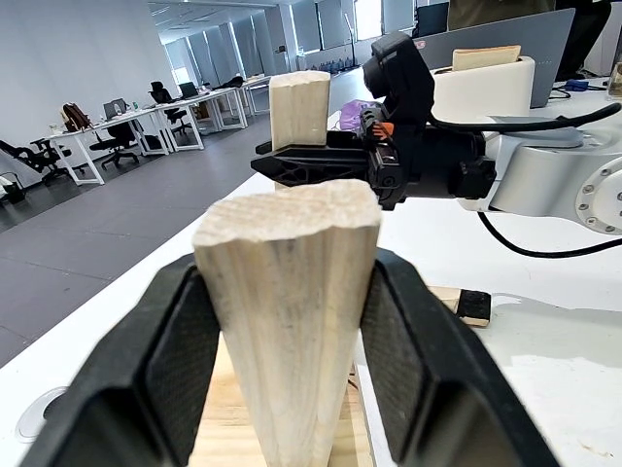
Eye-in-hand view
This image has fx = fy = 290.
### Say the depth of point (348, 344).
89 millimetres.

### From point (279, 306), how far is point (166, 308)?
26 millimetres.

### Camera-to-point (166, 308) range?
64 millimetres.

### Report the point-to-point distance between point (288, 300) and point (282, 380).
38 millimetres.

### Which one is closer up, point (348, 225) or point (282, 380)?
Point (348, 225).

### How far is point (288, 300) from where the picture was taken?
75 millimetres.

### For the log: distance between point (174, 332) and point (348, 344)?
50 millimetres.

